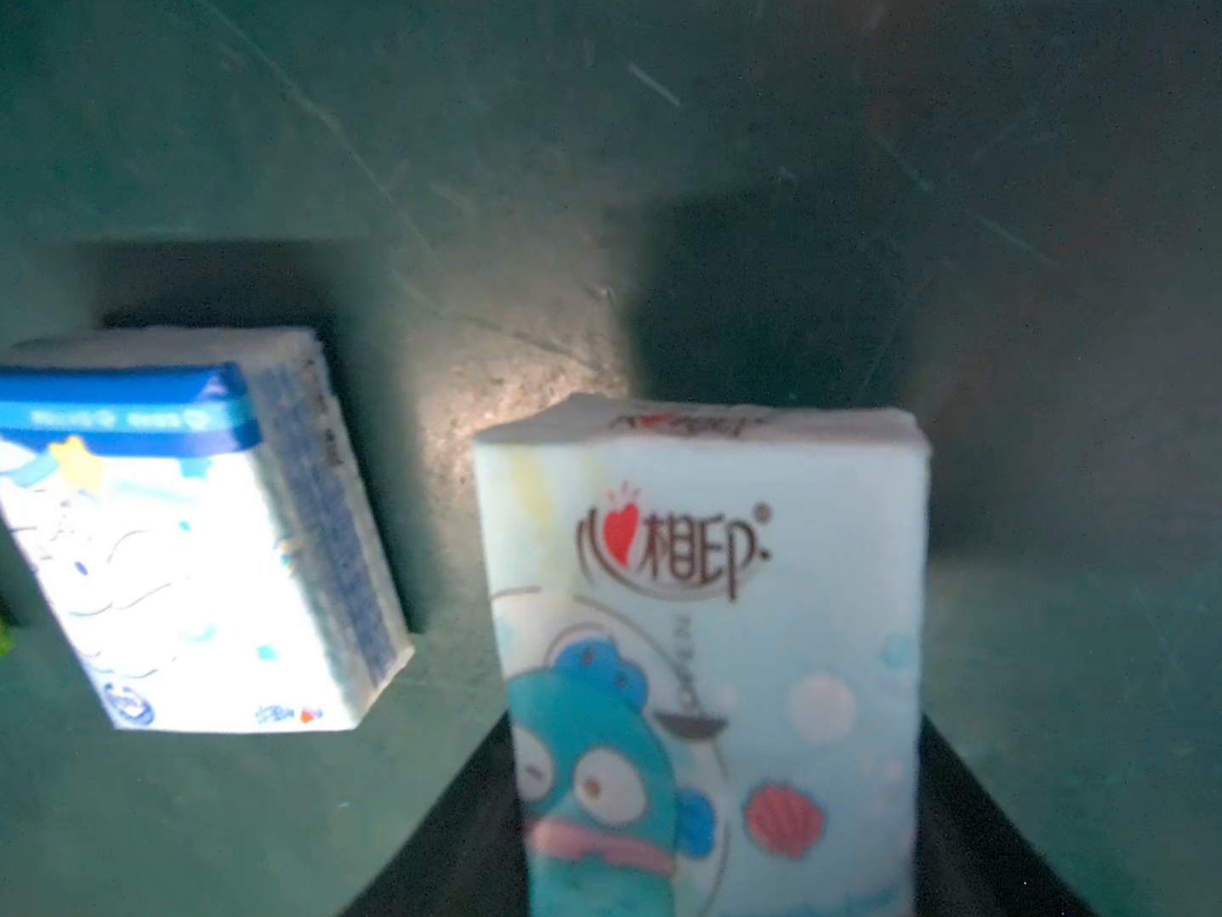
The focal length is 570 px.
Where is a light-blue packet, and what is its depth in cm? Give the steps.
Position in the image: (709, 629)
Opposite edges: (502, 667), (921, 667)
Apparent span = 921 - 502 = 419 px
Real span ≈ 4.8 cm
Distance = focal length * real span / apparent span = 570 * 4.8 / 419 = 6.5 cm
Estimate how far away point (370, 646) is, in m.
0.119
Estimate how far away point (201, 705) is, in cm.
11.2
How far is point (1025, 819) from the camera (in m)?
0.138
